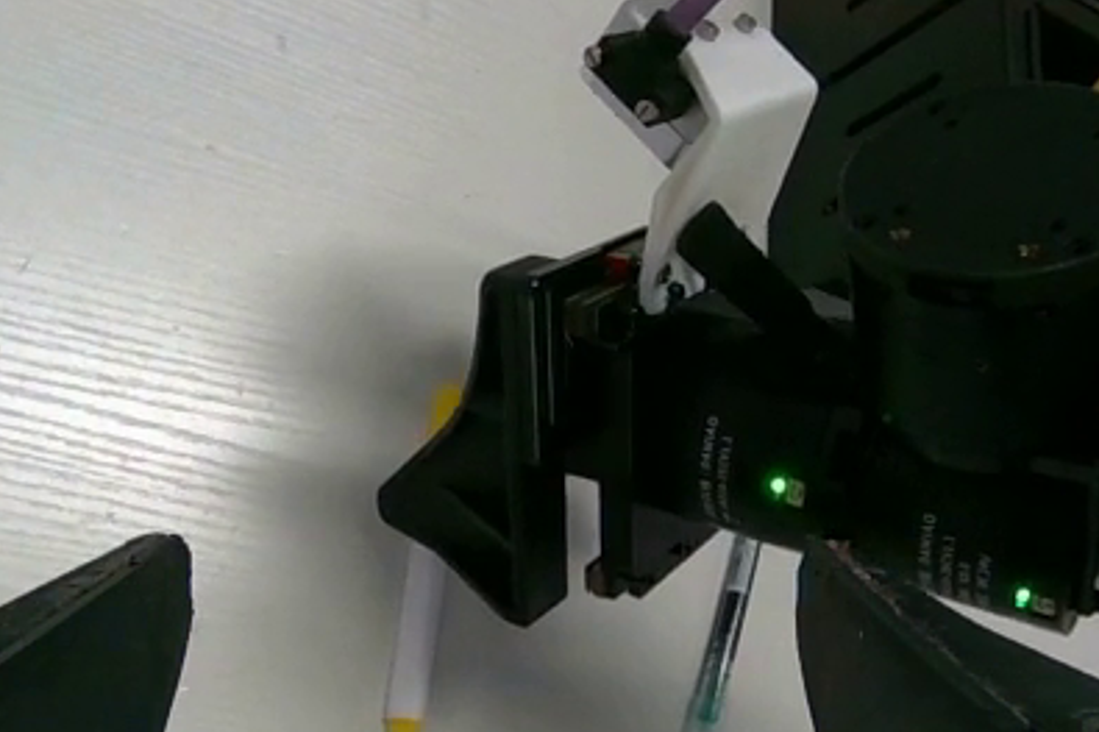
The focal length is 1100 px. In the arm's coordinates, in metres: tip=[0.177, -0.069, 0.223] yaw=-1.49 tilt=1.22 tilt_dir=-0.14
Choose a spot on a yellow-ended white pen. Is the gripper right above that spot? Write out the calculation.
Yellow-ended white pen: at (421, 602)
Spot straight below the gripper: (140, 658)
Error right in the picture ≈ 0.088 m
Error up in the picture ≈ 0.022 m
Picture right, in the arm's axes = (cos(yaw), sin(yaw)) = (cos(-1.49), sin(-1.49)) = (0.081, -0.997)
Picture up, in the arm's axes = (-sin(yaw), cos(yaw)) = (0.997, 0.081)
Move = error right · picture right + error up · picture up = 0.088 · (0.081, -0.997) + 0.022 · (0.997, 0.081) = (0.029, -0.086) m
Goal = tip + move = (0.177, -0.069) + (0.029, -0.086) = (0.206, -0.155) m
Distance to move = √(0.029² + (-0.086)²) = 0.091 m
Lined up (within 0.02 m)? 0.091 ≥ 0.02, so no
